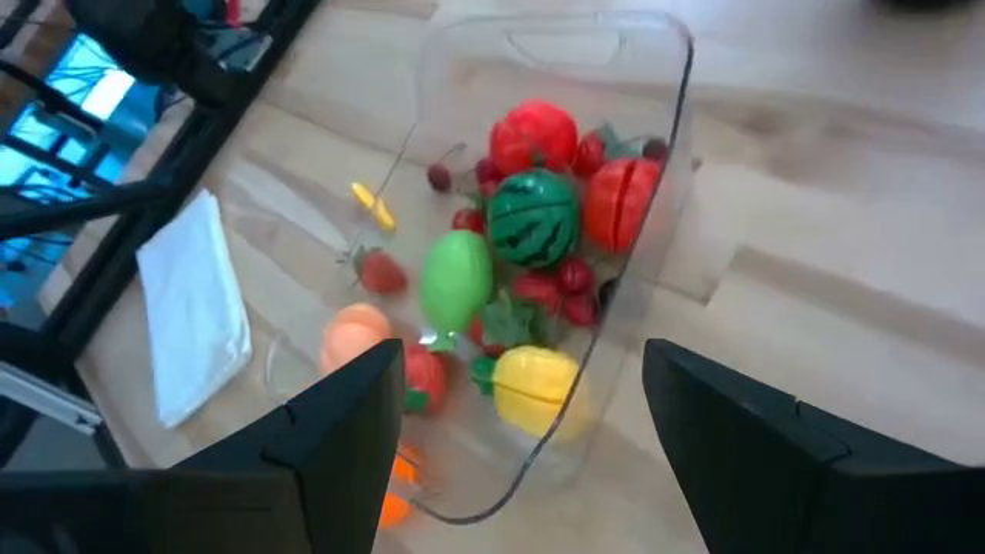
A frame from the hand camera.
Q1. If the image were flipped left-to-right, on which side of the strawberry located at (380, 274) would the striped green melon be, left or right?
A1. Left.

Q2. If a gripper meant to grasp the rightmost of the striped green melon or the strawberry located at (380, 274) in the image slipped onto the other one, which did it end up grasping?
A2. The strawberry.

